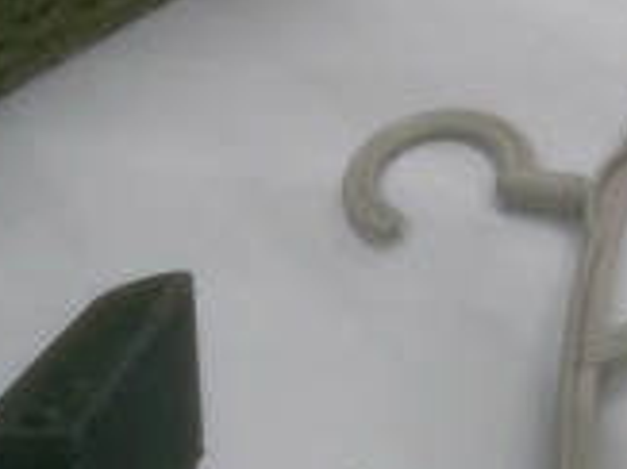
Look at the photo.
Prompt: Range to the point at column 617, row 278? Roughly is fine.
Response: 24 centimetres

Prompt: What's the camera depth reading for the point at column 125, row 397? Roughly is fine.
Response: 8 centimetres

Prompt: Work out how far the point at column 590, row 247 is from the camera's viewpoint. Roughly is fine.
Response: 25 centimetres

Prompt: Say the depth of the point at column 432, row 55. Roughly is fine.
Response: 33 centimetres

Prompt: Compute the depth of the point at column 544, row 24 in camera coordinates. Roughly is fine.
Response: 33 centimetres

